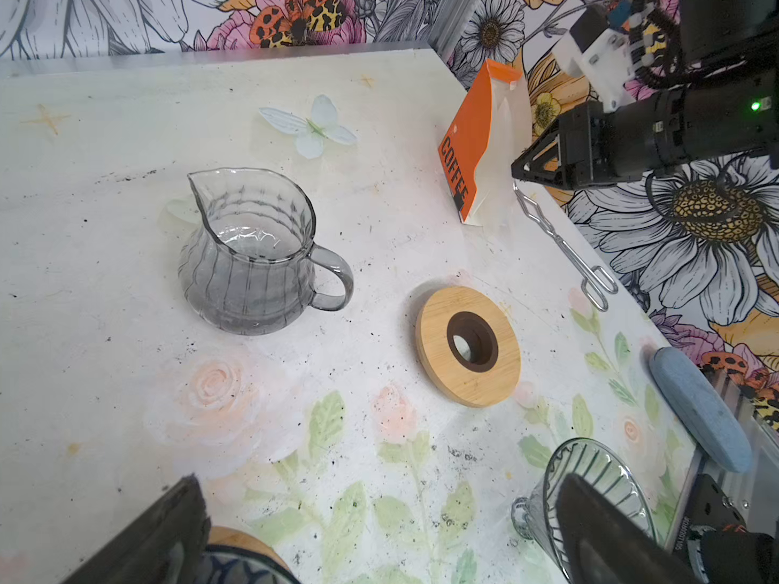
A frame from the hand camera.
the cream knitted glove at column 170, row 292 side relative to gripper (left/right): Not in view.
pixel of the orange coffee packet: column 465, row 150
